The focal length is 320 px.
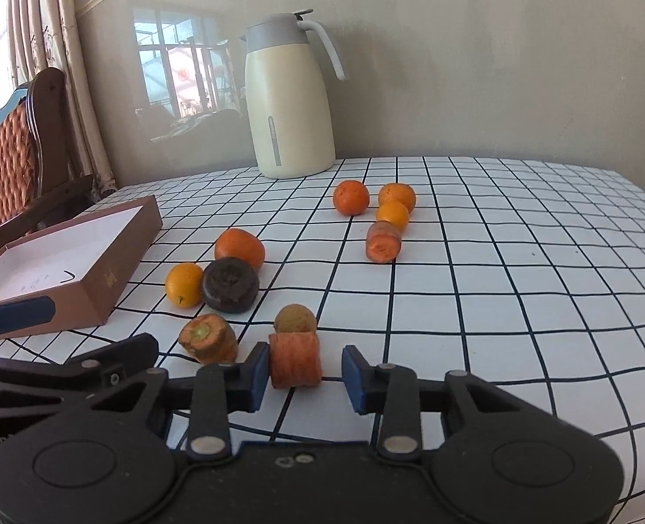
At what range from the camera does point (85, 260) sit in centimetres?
34.5

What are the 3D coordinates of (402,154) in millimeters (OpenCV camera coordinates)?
(148, -198, 570)

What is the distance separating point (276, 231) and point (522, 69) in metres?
0.52

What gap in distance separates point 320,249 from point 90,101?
781 millimetres

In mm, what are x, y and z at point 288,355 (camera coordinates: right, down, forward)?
(-15, 40, 136)

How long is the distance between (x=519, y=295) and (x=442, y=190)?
0.716ft

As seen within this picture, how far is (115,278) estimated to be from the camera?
0.861ft

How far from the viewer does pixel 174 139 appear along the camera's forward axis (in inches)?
25.74

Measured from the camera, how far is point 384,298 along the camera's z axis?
0.22m

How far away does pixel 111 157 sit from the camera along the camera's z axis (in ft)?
2.33

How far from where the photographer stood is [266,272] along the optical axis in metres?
0.27

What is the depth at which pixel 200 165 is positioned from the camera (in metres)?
0.67

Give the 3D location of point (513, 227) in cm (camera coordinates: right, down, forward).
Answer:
(19.2, -3.6, 28.7)

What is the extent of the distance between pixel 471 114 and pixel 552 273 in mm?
401

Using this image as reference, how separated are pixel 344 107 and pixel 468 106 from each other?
22.7 centimetres

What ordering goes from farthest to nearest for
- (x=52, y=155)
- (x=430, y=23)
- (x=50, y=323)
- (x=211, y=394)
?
1. (x=52, y=155)
2. (x=430, y=23)
3. (x=50, y=323)
4. (x=211, y=394)

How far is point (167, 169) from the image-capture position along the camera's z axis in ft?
2.28

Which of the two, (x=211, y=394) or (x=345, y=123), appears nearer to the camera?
(x=211, y=394)

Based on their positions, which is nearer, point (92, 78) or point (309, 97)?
point (309, 97)

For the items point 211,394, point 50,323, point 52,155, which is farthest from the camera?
point 52,155

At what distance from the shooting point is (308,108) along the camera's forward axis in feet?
1.49

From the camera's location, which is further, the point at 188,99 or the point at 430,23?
the point at 188,99

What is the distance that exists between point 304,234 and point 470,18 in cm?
49.1
